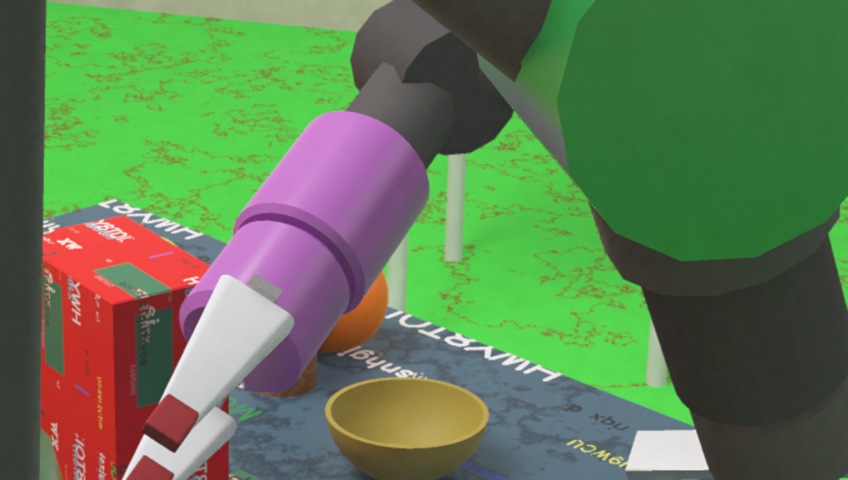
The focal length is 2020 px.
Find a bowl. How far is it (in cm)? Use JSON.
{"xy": [406, 424], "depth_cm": 117.7}
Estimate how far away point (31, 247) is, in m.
0.635
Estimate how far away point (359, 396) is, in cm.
117.0
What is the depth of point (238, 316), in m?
0.784
